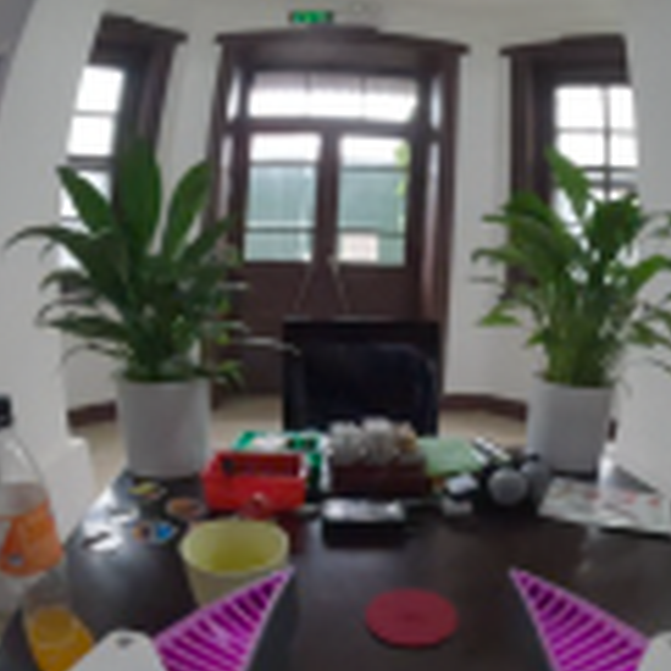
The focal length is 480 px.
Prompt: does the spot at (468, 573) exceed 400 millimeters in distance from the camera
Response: Yes.

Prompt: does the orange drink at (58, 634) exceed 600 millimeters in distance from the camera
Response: No.

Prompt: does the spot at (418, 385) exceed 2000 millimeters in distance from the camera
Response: No.

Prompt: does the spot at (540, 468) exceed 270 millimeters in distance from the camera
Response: Yes.

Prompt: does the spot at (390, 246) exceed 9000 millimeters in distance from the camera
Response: No.

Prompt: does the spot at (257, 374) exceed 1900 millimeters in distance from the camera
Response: Yes.

